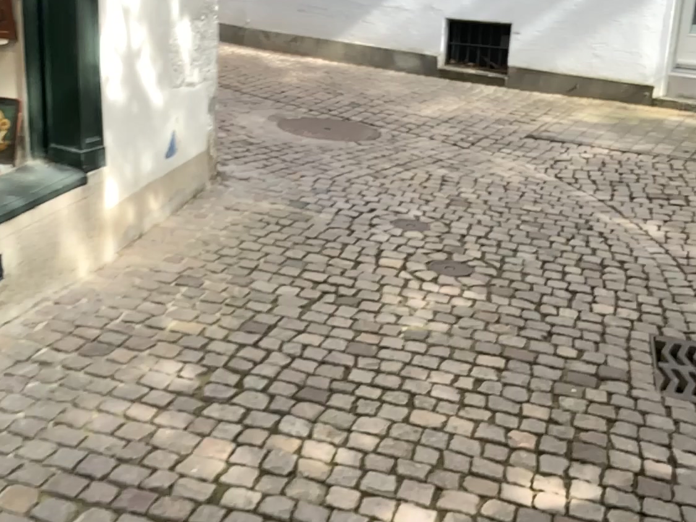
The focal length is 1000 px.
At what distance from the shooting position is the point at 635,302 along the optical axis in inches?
165

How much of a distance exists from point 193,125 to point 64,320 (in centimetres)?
177

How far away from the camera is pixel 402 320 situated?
377 cm

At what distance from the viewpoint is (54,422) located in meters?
2.79

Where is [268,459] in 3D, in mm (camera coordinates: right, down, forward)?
(-217, 539, 2715)

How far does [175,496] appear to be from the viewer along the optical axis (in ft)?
8.20

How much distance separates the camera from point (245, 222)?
4690 mm

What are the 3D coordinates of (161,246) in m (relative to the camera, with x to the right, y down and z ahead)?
(-0.81, -0.06, 4.30)

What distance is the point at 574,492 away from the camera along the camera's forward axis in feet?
8.87

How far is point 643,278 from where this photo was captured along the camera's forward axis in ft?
14.7

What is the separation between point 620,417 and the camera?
317cm

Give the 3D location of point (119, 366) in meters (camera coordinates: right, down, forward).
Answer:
(-0.73, 0.34, 3.18)

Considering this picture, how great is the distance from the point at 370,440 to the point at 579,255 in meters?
2.18

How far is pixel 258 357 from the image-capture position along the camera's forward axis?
3.35 meters
